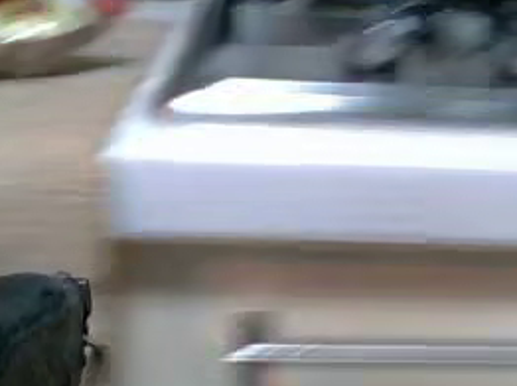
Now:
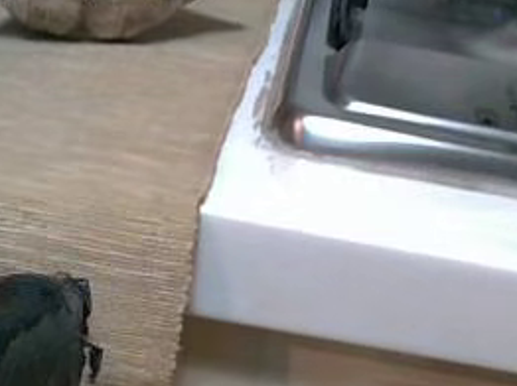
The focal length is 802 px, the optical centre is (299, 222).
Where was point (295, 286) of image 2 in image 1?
[185, 199]
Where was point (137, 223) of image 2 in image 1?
[66, 164]
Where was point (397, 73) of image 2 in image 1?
[250, 64]
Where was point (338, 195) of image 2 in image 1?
[209, 138]
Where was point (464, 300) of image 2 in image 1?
[304, 188]
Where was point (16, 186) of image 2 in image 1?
out of view
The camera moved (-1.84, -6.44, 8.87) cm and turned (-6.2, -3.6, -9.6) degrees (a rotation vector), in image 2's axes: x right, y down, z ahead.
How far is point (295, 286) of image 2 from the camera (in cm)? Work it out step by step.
In image 1: (185, 199)
Lens distortion: small
Without the rotation = (185, 199) rotated by (6.2, 3.6, 9.6) degrees = (248, 98)
Parallax in y = 98 - 286 = -188 px
Pixels from centre = 98 - 222 = -124 px
Depth = (focal length * move down - pixels from centre * move ahead) / parallax = (802 * (-6.44) - (-124) * 8.87) / (-188) = (-5164.88 - (-1099.88)) / (-188) = -4065 / (-188) = 21.6 cm
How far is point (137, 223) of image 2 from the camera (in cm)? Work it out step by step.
In image 1: (66, 164)
Lens distortion: small
Without the rotation = (66, 164) rotated by (6.2, 3.6, 9.6) degrees = (136, 44)
Parallax in y = 44 - 223 = -179 px
Pixels from centre = 44 - 222 = -178 px
Depth = (focal length * move down - pixels from centre * move ahead) / parallax = (802 * (-6.44) - (-178) * 8.87) / (-179) = (-5164.88 - (-1578.86)) / (-179) = -3586.02 / (-179) = 20.0 cm
